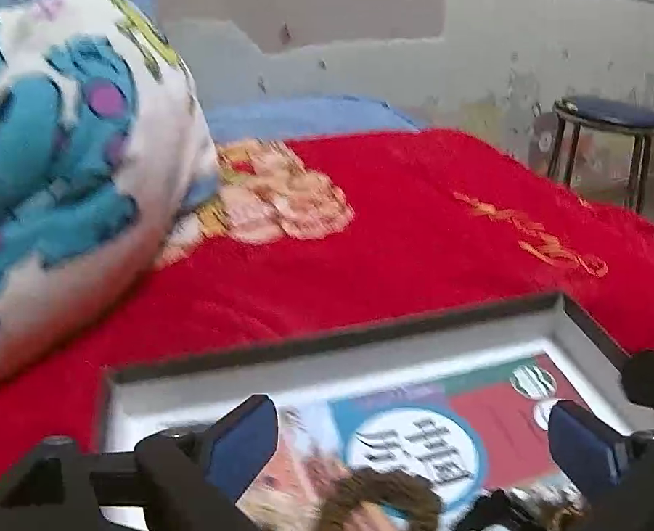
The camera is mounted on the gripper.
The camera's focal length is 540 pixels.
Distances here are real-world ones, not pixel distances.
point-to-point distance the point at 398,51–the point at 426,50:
0.08 meters.
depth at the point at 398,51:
1.29 meters.
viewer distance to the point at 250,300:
0.45 meters.
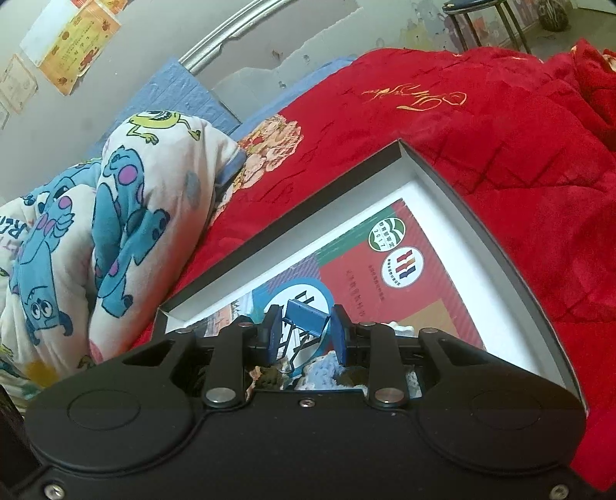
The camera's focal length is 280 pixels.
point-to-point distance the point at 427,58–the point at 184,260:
0.55 meters.
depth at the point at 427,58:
0.40 meters.
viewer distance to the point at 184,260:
0.43 meters.
